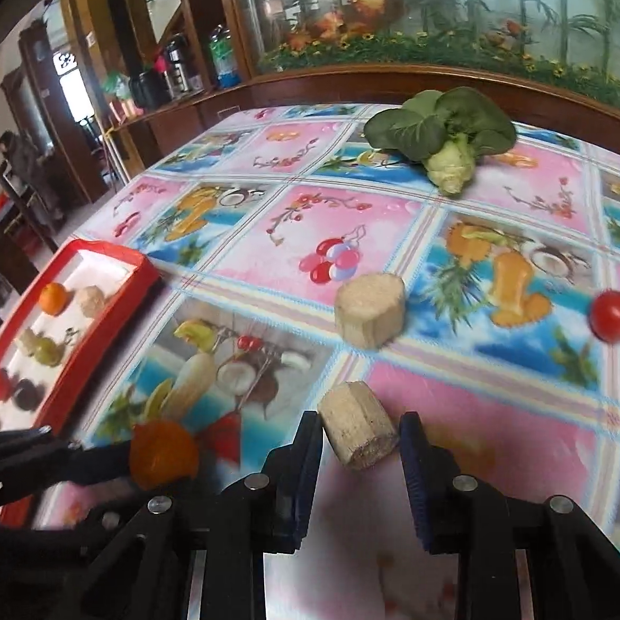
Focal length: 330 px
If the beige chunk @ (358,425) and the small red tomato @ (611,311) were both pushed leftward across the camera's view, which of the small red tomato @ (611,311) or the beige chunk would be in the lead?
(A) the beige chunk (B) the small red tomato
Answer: A
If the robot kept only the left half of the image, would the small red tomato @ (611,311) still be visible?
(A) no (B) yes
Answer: A
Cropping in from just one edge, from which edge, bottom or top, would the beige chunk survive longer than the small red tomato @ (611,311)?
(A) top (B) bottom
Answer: A
